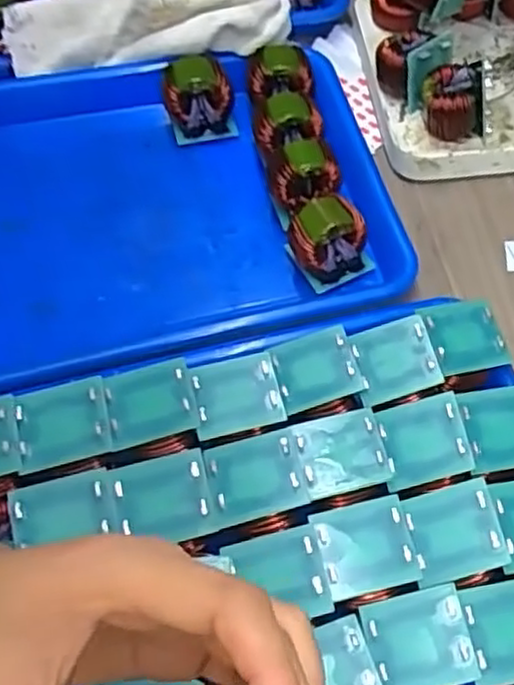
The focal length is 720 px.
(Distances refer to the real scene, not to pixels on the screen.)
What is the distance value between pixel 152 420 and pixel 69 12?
0.351 metres

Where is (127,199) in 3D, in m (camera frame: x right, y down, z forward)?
(-0.090, -0.102, 0.559)

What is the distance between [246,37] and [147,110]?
94 mm

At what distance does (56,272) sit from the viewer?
52.5 cm

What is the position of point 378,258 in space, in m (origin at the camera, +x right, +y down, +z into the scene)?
(0.085, -0.056, 0.488)

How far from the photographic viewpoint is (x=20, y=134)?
0.589m

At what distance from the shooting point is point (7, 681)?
196 millimetres

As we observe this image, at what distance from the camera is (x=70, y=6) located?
58.5 centimetres

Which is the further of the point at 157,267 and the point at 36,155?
the point at 36,155

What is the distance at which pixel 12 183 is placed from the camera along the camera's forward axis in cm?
58.3

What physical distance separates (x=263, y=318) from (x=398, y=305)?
0.084 meters

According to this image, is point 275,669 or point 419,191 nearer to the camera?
point 275,669

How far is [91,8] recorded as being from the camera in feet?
1.913

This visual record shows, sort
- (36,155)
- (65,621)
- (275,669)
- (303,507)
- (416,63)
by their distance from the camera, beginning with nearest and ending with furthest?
(275,669)
(65,621)
(303,507)
(416,63)
(36,155)

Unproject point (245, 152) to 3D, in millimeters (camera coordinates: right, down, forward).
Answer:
(-4, -141, 564)

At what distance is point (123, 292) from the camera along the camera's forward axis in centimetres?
50.6

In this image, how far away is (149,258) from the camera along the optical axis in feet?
1.718

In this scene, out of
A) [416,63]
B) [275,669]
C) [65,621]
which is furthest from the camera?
[416,63]

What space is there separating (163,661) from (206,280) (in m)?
0.316

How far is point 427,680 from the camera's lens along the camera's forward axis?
0.999 ft

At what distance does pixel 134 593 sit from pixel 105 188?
425 mm

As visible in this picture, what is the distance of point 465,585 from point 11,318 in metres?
0.336
